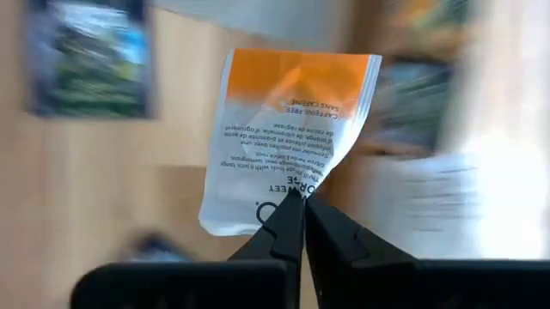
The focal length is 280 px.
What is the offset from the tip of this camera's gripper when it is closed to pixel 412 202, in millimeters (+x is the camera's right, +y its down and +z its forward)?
(73, 12, 67)

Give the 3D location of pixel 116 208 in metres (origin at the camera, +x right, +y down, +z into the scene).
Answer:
(-0.103, 0.033, 0.174)

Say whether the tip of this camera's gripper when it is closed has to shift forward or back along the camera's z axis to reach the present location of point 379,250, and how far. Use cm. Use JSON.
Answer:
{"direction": "back", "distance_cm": 4.7}

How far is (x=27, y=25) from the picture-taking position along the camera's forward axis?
0.502 ft

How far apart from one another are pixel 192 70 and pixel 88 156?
8.3 cm

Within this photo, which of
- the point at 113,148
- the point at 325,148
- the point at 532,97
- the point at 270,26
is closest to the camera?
the point at 325,148

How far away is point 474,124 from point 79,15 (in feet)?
1.088

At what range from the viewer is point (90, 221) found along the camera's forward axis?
0.170 metres

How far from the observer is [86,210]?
169mm

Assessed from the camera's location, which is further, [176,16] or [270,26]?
[270,26]

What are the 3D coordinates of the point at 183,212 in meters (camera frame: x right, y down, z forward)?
(-0.065, 0.039, 0.187)

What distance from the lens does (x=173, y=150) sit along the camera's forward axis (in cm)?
18.3

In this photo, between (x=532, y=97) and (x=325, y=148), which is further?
(x=532, y=97)

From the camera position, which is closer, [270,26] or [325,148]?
[325,148]

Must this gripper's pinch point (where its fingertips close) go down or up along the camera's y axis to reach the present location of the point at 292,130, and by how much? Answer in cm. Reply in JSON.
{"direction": "up", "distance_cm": 2.7}

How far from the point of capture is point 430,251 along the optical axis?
6.76 inches

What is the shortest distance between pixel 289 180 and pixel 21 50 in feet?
0.558

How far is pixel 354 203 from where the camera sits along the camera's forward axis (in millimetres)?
185

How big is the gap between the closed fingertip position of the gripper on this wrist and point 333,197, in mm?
87

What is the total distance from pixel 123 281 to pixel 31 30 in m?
0.189

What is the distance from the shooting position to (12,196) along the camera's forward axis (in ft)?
0.514

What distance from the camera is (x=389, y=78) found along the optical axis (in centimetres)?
20.3

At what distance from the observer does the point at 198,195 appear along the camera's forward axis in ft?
0.623

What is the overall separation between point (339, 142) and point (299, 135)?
0.014m

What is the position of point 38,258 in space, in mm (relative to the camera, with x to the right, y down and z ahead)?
(-142, 61, 162)

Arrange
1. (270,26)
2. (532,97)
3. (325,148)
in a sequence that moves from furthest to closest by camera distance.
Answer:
(532,97) > (270,26) > (325,148)

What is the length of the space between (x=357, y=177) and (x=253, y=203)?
0.339 ft
